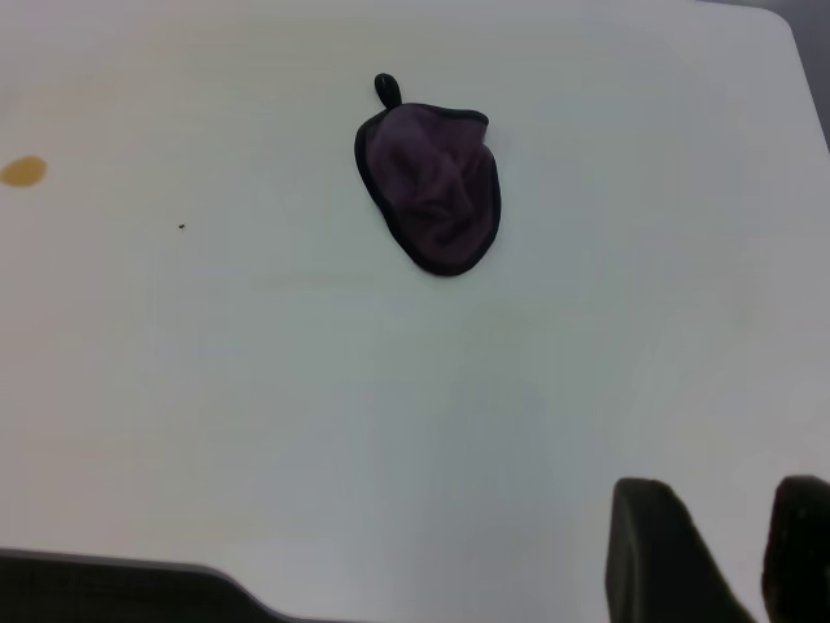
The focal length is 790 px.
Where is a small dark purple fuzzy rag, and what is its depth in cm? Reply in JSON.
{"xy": [424, 161], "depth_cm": 59.5}
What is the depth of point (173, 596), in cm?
44.6
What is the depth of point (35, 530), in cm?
46.4
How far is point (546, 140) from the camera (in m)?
0.657
